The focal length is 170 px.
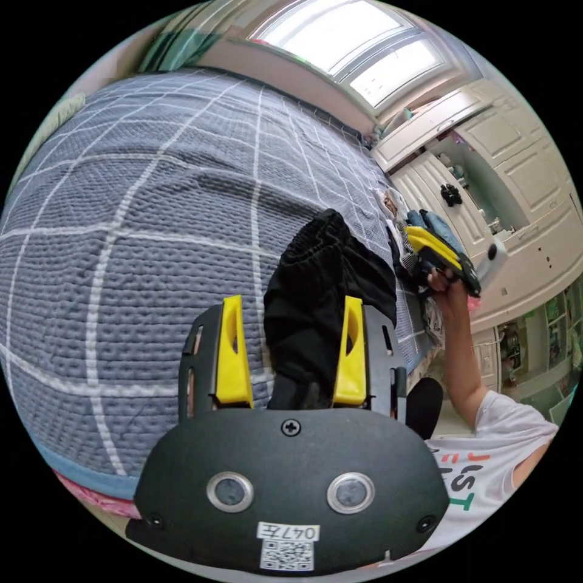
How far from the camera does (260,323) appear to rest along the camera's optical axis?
8.24 inches

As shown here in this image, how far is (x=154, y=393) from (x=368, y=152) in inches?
88.63

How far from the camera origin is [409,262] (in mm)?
535

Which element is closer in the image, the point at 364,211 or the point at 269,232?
the point at 269,232

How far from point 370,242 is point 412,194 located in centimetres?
121.7

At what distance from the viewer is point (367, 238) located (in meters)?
0.519

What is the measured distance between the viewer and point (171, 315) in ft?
0.487

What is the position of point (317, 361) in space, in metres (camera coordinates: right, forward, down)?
(0.026, 0.185, 0.075)

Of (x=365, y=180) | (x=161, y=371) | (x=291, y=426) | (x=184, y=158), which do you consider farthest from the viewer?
(x=365, y=180)

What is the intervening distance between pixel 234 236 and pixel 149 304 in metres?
0.145

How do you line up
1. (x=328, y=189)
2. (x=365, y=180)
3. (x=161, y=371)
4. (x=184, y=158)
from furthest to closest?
(x=365, y=180) > (x=328, y=189) > (x=184, y=158) > (x=161, y=371)

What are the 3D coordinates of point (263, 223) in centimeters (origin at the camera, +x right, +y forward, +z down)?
(-5.2, 27.3, -12.2)

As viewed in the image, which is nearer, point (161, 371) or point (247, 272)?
point (161, 371)

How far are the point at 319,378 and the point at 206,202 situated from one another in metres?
0.290

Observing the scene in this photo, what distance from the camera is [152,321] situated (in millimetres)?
134

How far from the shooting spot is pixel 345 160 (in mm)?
796

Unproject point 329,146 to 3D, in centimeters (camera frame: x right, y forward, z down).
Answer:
(20.1, 75.3, -85.8)

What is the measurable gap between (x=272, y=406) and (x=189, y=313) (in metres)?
0.138

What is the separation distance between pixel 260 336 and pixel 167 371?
11.3 centimetres

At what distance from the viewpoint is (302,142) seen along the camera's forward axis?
55.6cm

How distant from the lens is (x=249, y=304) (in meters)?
0.209

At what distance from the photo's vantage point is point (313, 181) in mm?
447

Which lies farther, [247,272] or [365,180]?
[365,180]
